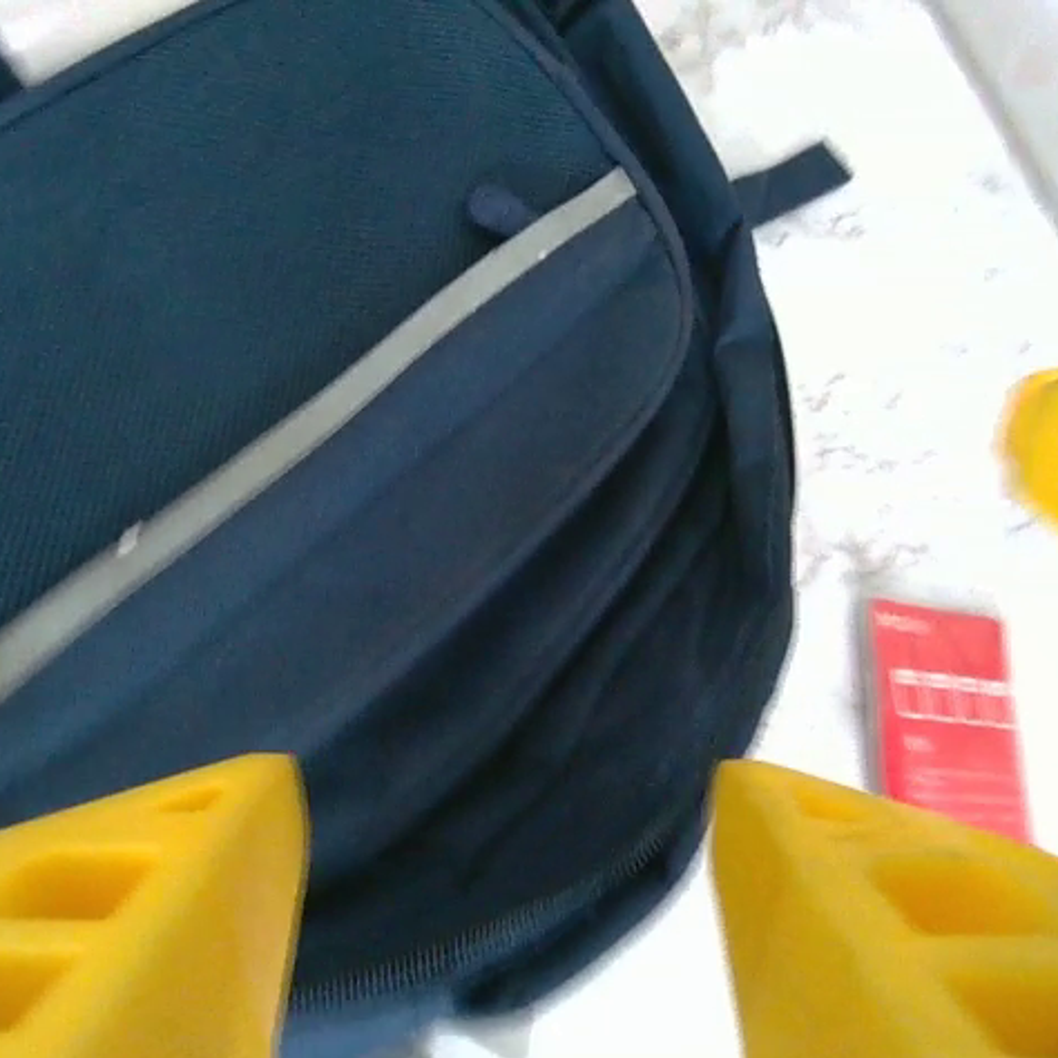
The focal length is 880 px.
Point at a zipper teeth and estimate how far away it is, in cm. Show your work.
Location: (485, 943)
Opposite edges: (312, 1012), (655, 856)
Size in pixels = sqrt((655 - 312)^2 + (1012 - 856)^2) = 377 px
Real size: about 8.5 cm
Distance = focal length * real size / size in pixels = 880 * 8.5 / 377 = 19.8 cm
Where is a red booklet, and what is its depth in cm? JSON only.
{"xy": [940, 697], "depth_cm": 34.1}
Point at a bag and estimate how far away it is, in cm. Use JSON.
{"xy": [286, 378], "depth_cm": 21.1}
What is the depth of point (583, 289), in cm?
23.9
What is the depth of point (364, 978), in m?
0.17
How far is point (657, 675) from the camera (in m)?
0.23
